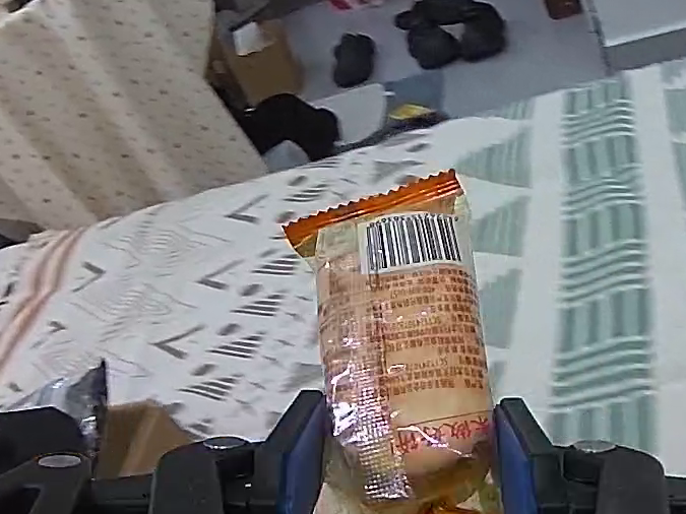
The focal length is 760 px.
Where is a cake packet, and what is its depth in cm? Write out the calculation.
Pixel: (398, 309)
Edges: (324, 386), (486, 371)
Size in pixels = sqrt((486 - 324)**2 + (386 - 371)**2) = 163 px
Physical size ~ 2.9 cm
Depth = focal length * physical size / size in pixels = 760 * 2.9 / 163 = 13.5 cm
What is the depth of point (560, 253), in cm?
45.5
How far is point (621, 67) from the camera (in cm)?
150.2
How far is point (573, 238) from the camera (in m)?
0.460
